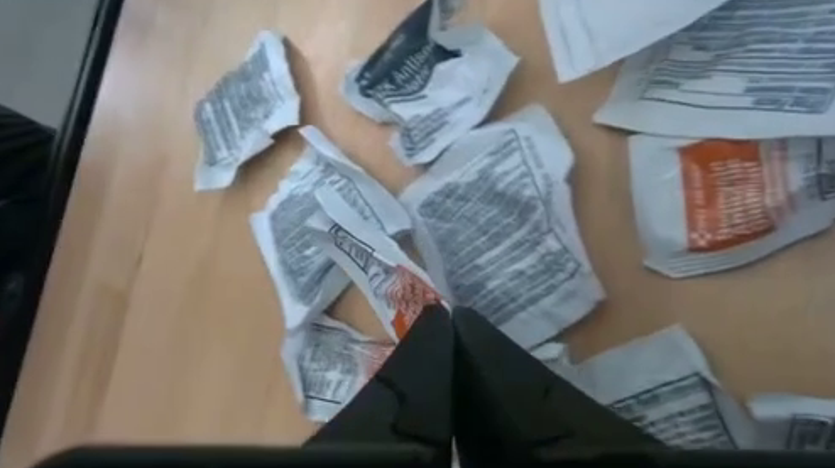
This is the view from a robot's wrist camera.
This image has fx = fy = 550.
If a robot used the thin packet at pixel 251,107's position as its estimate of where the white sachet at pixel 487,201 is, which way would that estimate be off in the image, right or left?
left
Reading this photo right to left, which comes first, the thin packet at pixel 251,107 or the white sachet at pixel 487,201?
the white sachet
